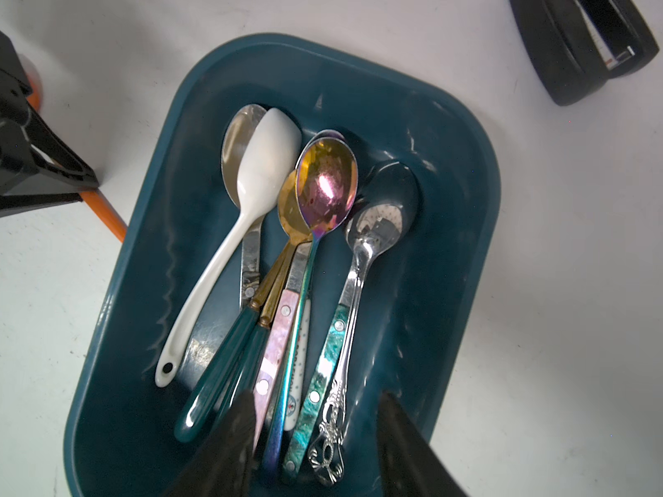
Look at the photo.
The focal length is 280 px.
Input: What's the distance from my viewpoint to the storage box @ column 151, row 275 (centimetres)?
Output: Somewhere near 14.4 centimetres.
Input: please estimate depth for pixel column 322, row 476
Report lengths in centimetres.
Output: Maybe 18.2 centimetres.
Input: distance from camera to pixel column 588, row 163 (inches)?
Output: Approximately 8.6 inches.
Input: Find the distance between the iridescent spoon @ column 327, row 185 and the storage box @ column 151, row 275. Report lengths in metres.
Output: Around 0.112 metres.
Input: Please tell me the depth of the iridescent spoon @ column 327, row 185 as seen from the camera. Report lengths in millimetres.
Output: Looks like 172 millimetres.
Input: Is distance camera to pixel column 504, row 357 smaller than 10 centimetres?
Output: No
